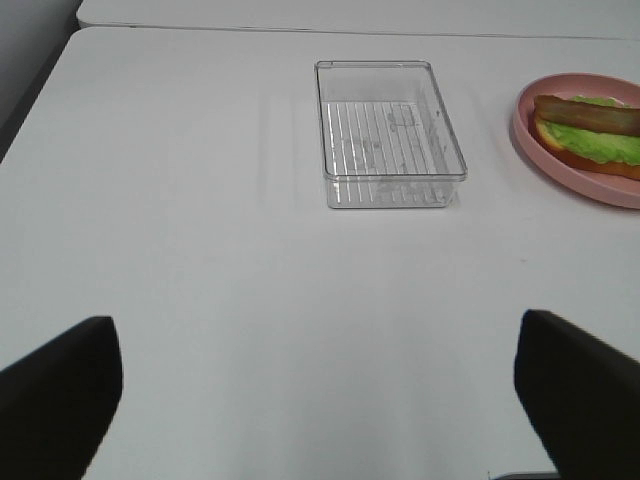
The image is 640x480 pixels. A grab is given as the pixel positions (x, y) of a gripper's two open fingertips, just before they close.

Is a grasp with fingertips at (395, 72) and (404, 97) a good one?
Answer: Yes

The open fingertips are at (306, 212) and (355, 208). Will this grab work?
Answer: No

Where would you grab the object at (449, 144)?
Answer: [[299, 148], [342, 146]]

